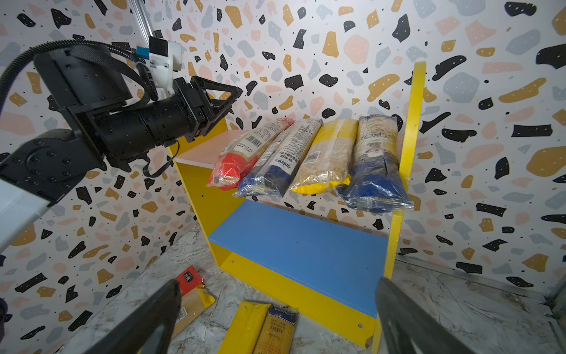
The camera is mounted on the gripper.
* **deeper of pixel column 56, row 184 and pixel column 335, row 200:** pixel column 335, row 200
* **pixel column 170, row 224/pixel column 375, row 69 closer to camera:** pixel column 375, row 69
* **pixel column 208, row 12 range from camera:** 59.4 cm
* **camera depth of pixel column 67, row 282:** 61.2 cm
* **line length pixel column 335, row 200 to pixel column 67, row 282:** 88.7 cm
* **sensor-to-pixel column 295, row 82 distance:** 57.2 cm
